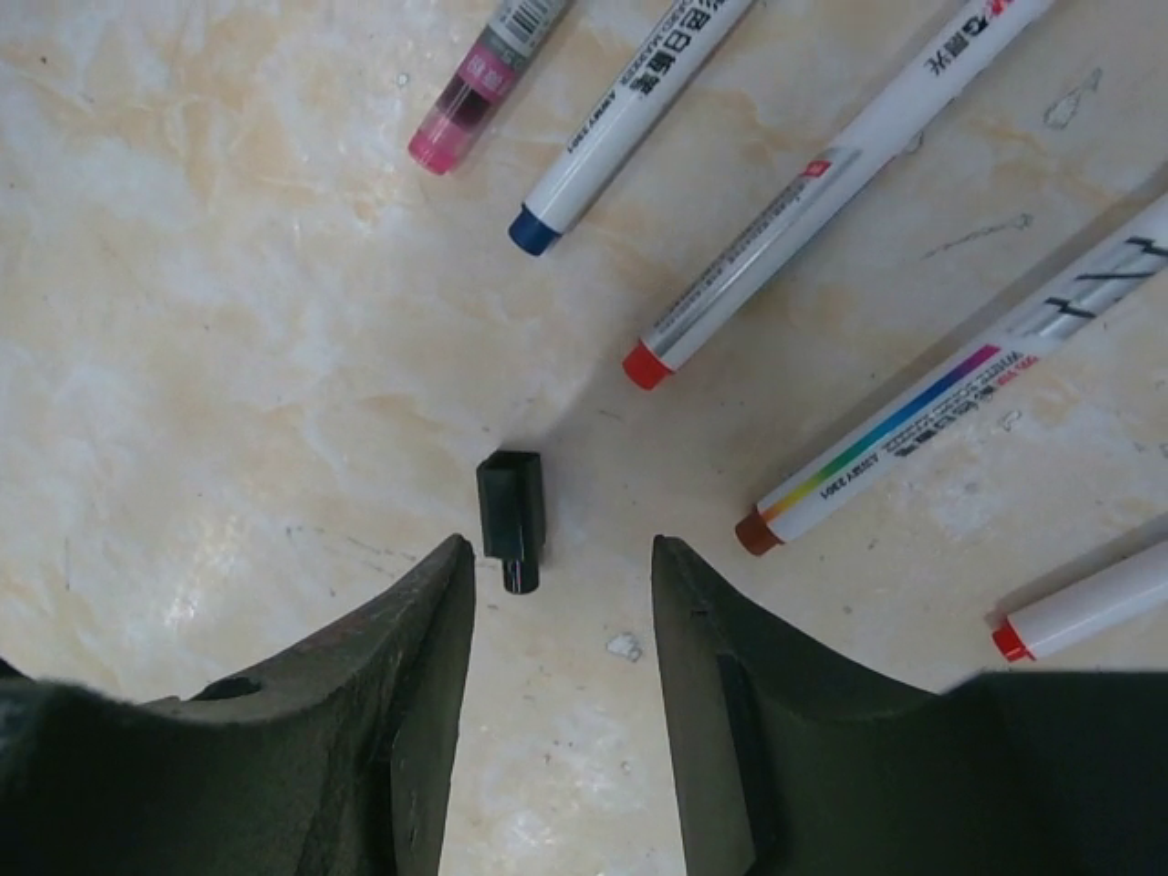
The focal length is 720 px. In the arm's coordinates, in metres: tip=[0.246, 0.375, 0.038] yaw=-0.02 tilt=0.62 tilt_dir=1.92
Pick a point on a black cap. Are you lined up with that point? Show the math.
Black cap: at (510, 517)
Spot straight below the gripper: (591, 500)
Error right in the picture ≈ -0.017 m
Error up in the picture ≈ -0.001 m
Picture right, in the arm's axes = (cos(yaw), sin(yaw)) = (cos(-0.02), sin(-0.02)) = (1.000, -0.020)
Picture up, in the arm's axes = (-sin(yaw), cos(yaw)) = (0.020, 1.000)
Move = error right × picture right + error up × picture up = -0.017 × (1.000, -0.020) + (-0.001) × (0.020, 1.000) = (-0.017, -0.001) m
Target = tip + move = (0.246, 0.375) + (-0.017, -0.001) = (0.229, 0.374) m
Distance to move = √((-0.017)² + (-0.001)²) = 0.017 m
Lined up (within 0.02 m)? 0.017 < 0.02, so yes
